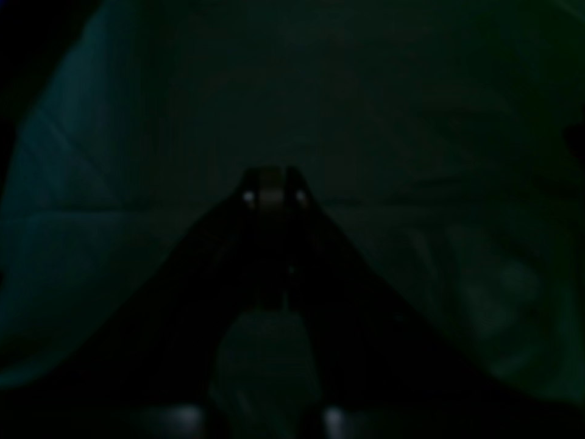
Q1. How much distance separates the camera from point [60, 182]? I need it in cm.
A1. 22.3

Q2. What's the distance from my viewpoint to point [107, 261]? I need it in cm.
A2. 21.3

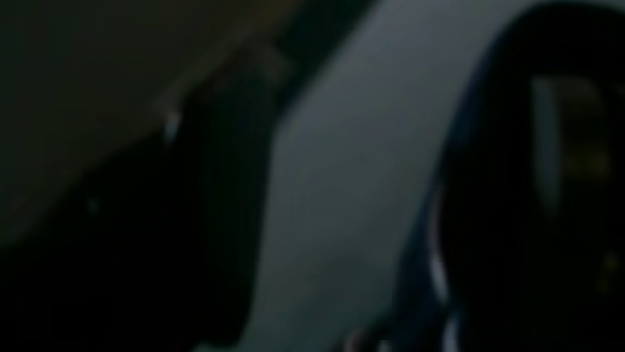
Q3. How much distance separates the camera from point [304, 4]? I need it in cm.
A3. 49.2

Q4. What's the distance from my viewpoint to point [360, 259]? I need it in cm.
A4. 36.3

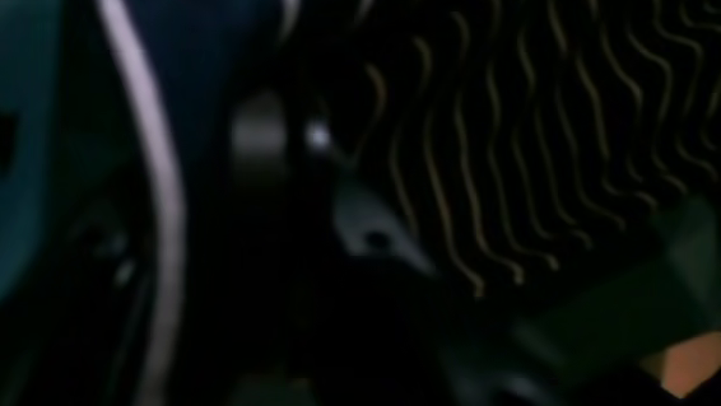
Q5. How much distance separates the camera from point [47, 185]? I need it in cm.
A5. 21.7

Q6. What's the distance from my viewpoint to point [63, 131]? I need it in cm.
A6. 22.2

